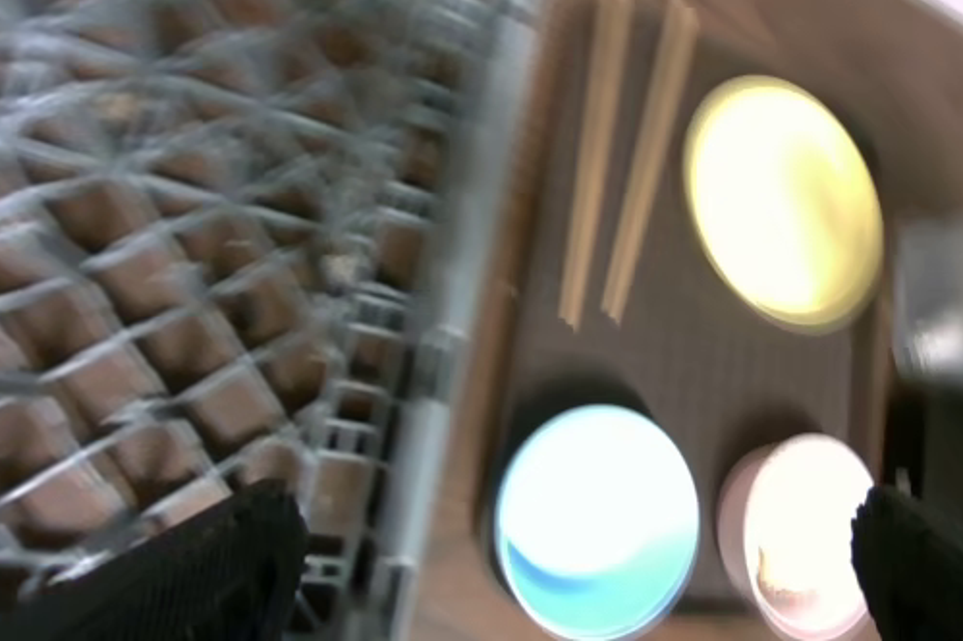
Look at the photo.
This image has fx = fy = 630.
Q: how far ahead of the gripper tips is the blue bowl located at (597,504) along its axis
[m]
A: Roughly 0.219 m.
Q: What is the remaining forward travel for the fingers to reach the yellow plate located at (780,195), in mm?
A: Roughly 406 mm.
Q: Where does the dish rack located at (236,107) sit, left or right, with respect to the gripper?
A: Left.
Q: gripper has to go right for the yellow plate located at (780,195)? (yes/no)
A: Yes.
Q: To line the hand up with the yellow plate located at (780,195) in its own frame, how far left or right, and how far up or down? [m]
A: Right by 0.159 m and down by 0.076 m.
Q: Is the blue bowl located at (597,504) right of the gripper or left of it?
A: Right.
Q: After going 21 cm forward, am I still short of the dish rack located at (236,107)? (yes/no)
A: Yes.
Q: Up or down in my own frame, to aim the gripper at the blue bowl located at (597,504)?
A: Down.
